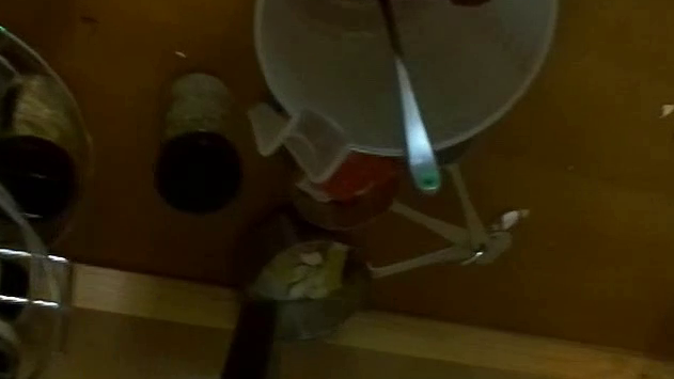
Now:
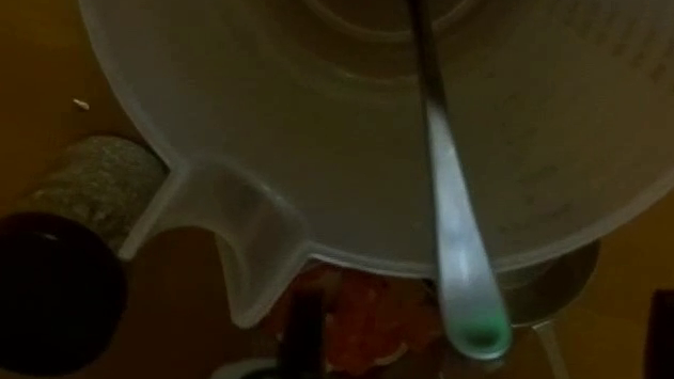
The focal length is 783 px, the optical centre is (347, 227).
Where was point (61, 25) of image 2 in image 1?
[168, 9]
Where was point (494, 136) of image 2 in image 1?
[427, 75]
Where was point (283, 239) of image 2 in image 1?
[337, 142]
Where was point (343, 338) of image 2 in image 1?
[338, 181]
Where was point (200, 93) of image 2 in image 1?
[292, 73]
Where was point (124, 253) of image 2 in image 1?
[264, 152]
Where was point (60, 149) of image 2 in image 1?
[167, 81]
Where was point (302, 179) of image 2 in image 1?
[340, 110]
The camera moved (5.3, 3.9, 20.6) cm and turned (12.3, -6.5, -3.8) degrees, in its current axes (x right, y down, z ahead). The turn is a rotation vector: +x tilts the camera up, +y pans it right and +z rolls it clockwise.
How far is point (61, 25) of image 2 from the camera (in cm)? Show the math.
Same point in image 1: (168, 9)
Lens distortion: small
With the camera's turn undone = (168, 9) rotated by (-12.3, 6.5, 3.8) degrees = (273, 177)
Disparity in x = 273 - 61 = 212 px
Pixels from centre = 273 - 347 = -74 px
Depth = (focal length * move right - pixels from centre * move ahead) / disparity = (783 * 5.3 - (-74) * 20.6) / 212 = (4149.9 - (-1524.4)) / 212 = 5674.3 / 212 = 26.8 cm
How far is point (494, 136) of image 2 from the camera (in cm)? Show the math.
Same point in image 1: (427, 75)
Lens distortion: small
With the camera's turn undone = (427, 75) rotated by (-12.3, 6.5, 3.8) degrees = (521, 252)
Disparity in y = 252 - 136 = 116 px
Pixels from centre = 252 - 227 = 25 px
Depth = (focal length * move down - pixels from centre * move ahead) / disparity = (783 * 3.9 - 25 * 20.6) / 116 = (3053.7 - 515) / 116 = 2538.7 / 116 = 21.9 cm
